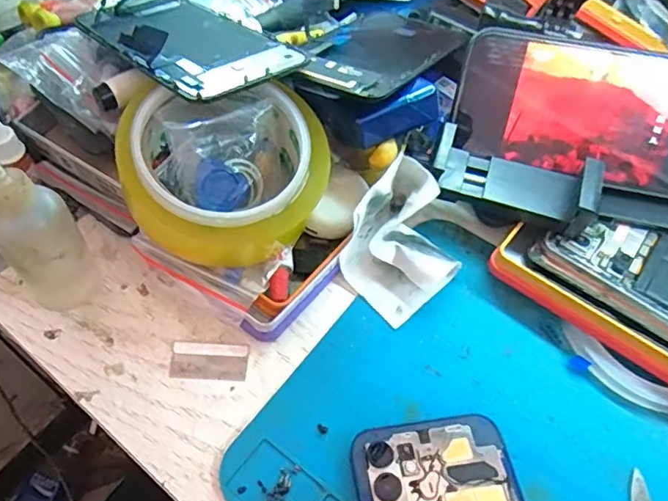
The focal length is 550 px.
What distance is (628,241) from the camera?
30.8 cm

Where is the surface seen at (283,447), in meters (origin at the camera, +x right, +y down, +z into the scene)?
(-0.024, 0.091, 0.251)

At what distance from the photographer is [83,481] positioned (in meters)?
0.963

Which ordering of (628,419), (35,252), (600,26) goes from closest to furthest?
(35,252), (628,419), (600,26)

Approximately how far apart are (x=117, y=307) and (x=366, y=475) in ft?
0.501

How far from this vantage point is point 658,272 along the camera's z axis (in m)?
0.294

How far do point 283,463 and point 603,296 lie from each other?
181 mm

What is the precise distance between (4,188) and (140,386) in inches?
4.34

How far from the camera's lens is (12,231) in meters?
0.228

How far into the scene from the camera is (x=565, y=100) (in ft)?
1.009

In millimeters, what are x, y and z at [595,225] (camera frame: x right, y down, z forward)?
(143, -14, 313)

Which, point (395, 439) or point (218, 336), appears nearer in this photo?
point (395, 439)

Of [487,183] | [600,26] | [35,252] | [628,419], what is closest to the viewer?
[35,252]

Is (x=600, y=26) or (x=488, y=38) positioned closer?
(x=488, y=38)

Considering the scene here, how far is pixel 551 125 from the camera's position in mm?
311

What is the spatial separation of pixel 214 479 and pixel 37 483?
838 mm

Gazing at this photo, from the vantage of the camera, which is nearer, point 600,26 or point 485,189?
point 485,189

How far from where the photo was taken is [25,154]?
11.95 inches

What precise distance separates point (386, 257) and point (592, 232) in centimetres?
11.4

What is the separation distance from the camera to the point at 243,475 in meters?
0.241

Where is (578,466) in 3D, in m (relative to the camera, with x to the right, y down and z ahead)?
(0.111, 0.099, 0.258)

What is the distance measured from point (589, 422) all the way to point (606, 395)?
0.71 inches

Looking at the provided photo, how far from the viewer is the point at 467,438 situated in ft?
0.835
